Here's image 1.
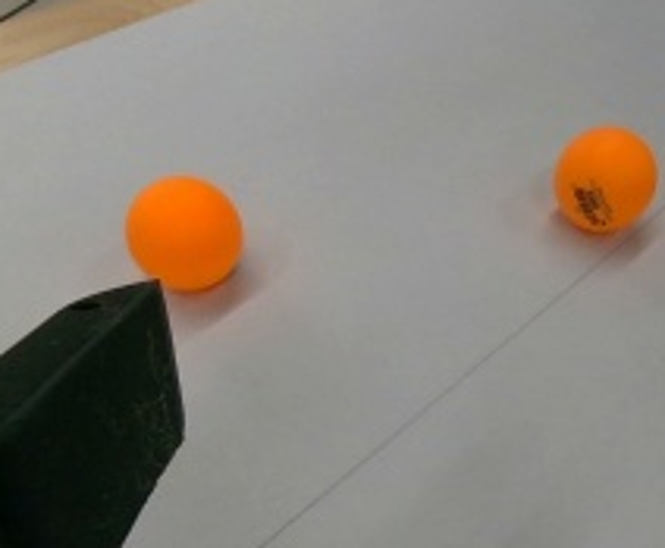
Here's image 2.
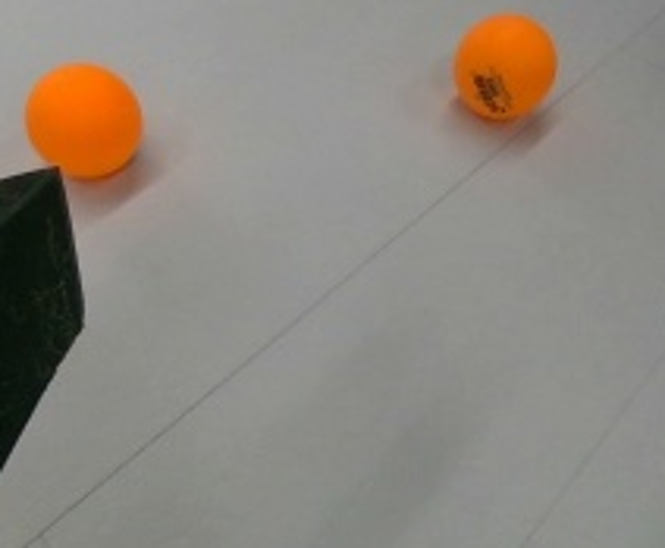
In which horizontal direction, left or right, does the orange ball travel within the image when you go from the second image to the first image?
right

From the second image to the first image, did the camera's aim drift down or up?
up

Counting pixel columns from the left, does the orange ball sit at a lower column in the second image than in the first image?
yes

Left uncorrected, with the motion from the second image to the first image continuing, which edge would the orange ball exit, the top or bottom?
bottom

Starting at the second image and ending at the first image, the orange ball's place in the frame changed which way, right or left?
right

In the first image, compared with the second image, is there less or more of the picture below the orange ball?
less

